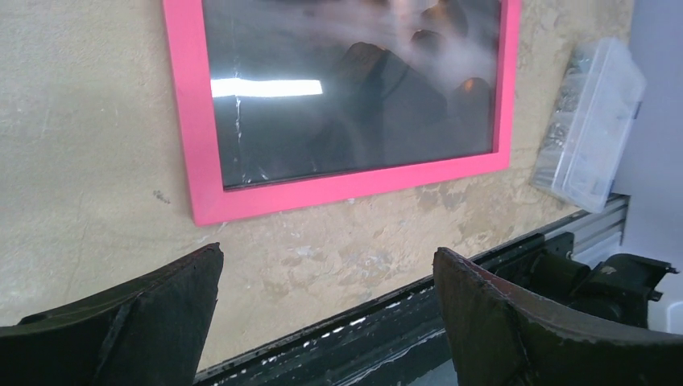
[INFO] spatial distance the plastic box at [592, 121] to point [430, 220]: 0.256 m
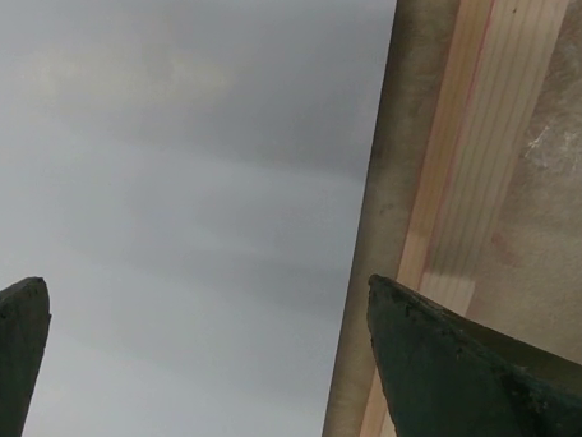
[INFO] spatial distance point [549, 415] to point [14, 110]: 0.188 m
